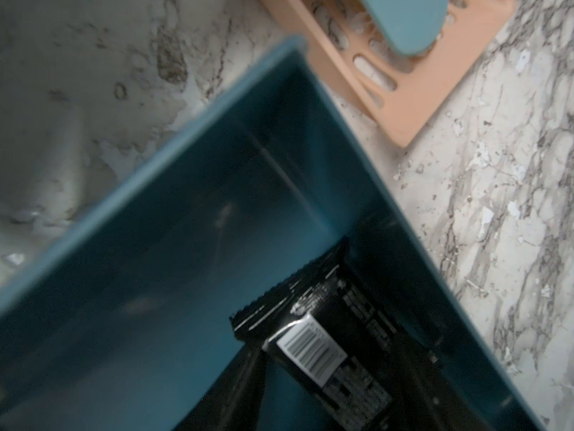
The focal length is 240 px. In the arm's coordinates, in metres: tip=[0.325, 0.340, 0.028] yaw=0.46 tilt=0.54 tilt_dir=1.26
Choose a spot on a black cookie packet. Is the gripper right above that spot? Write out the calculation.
Black cookie packet: at (326, 336)
Where the gripper would land: (311, 331)
Offset right in the picture ≈ -0.001 m
Offset up in the picture ≈ 0.009 m (measured in the arm's xy plane; from this camera angle, the point appears below the landing spot)
Picture right, in the arm's axes = (cos(yaw), sin(yaw)) = (cos(0.46), sin(0.46)) = (0.896, 0.444)
Picture up, in the arm's axes = (-sin(yaw), cos(yaw)) = (-0.444, 0.896)
Move = offset right · picture right + offset up · picture up = -0.001 · (0.896, 0.444) + 0.009 · (-0.444, 0.896) = (-0.005, 0.008) m
Target = tip + move = (0.325, 0.340) + (-0.005, 0.008) = (0.320, 0.348) m
Length of the move = √((-0.005)² + 0.008²) = 0.009 m
Lined up (within 0.02 m)? 0.009 < 0.02, so yes
